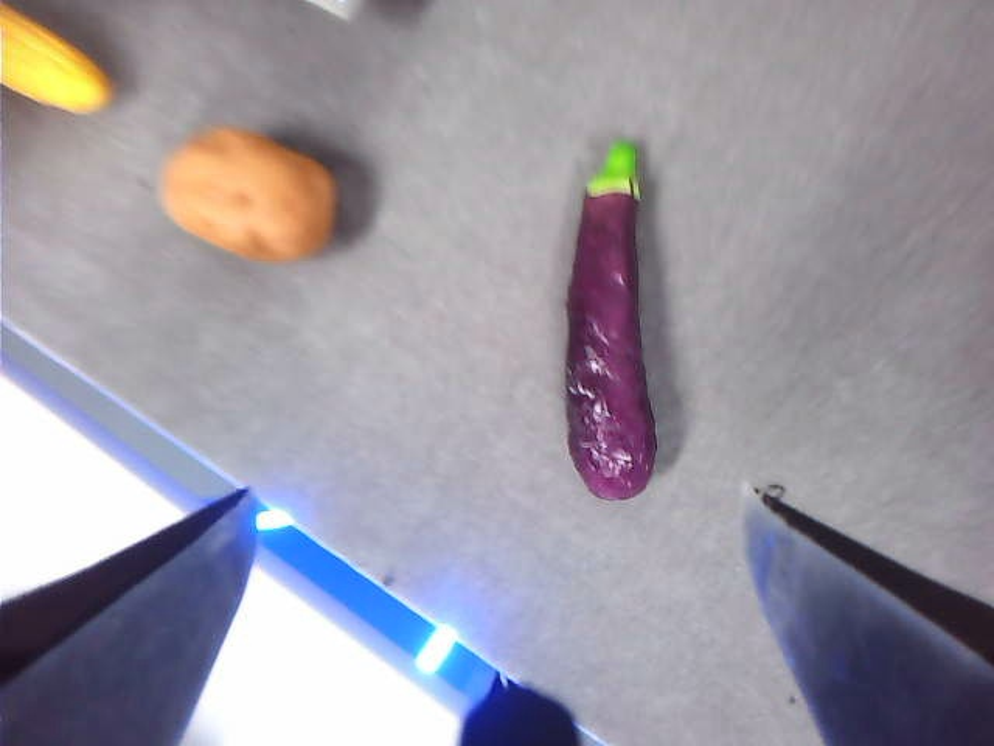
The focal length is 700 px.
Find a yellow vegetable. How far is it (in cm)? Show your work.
Position in the image: (47, 69)
Opposite edges: (28, 96), (63, 39)
Size in the image = sqrt((63 - 28)^2 + (96 - 39)^2) = 67 px
Real size: about 3.8 cm
Depth = focal length * real size / size in the image = 700 * 3.8 / 67 = 39.7 cm
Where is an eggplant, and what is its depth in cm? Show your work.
Position in the image: (609, 411)
Opposite edges: (599, 172), (615, 500)
Size in the image = sqrt((615 - 599)^2 + (500 - 172)^2) = 328 px
Real size: about 15.5 cm
Depth = focal length * real size / size in the image = 700 * 15.5 / 328 = 33.1 cm
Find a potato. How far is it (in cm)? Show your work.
Position in the image: (260, 201)
Opposite edges: (169, 159), (332, 232)
Size in the image = sqrt((332 - 169)^2 + (232 - 159)^2) = 179 px
Real size: about 8.5 cm
Depth = focal length * real size / size in the image = 700 * 8.5 / 179 = 33.2 cm
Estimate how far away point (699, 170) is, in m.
0.34
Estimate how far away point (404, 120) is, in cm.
37.4
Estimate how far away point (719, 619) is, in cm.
34.1
